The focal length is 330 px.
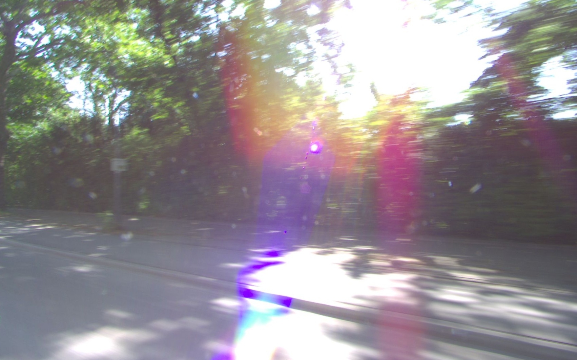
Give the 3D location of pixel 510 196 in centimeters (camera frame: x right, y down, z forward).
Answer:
(549, 39, 812)

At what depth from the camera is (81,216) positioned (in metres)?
17.6

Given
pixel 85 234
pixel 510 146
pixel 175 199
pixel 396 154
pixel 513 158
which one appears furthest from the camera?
pixel 175 199

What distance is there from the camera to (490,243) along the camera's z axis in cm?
827

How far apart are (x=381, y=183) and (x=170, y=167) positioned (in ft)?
30.6

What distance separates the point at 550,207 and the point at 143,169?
1736 cm

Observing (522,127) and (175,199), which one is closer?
(522,127)

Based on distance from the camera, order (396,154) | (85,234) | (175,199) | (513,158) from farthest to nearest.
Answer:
(175,199)
(85,234)
(396,154)
(513,158)

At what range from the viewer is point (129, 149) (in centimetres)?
1619

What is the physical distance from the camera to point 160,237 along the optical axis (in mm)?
10152

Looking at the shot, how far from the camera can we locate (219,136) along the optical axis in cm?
1430

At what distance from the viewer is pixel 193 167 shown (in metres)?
14.3

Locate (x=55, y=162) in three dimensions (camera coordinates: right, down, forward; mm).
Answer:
(-15150, -1079, 21942)

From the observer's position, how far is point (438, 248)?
790cm

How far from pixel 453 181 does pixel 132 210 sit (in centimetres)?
1523

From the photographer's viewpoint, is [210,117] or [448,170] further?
[210,117]

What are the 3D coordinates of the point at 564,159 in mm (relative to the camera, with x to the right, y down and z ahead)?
(6402, -452, 7631)

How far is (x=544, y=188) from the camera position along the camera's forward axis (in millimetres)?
7952

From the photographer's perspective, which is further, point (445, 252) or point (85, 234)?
point (85, 234)

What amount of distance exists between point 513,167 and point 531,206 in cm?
98

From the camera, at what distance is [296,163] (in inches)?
484

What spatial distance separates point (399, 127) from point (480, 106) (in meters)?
2.32

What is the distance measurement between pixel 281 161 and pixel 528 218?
7281 mm
